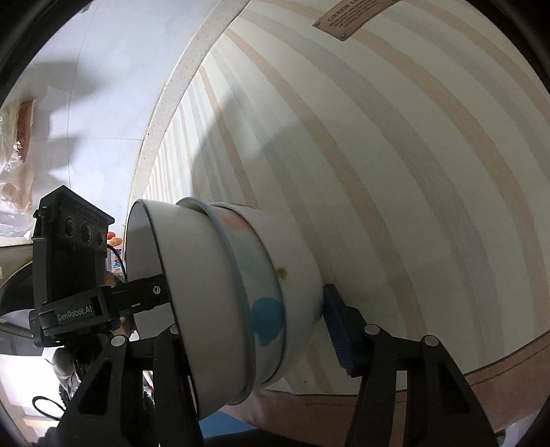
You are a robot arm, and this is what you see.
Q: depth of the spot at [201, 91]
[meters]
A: about 0.245 meters
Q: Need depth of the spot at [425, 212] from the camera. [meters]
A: about 0.086 meters
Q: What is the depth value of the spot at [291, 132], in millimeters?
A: about 142 millimeters
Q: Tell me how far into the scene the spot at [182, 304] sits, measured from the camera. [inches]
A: about 2.3 inches
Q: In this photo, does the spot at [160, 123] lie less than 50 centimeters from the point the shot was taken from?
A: yes
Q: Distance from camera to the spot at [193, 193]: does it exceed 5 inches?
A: yes
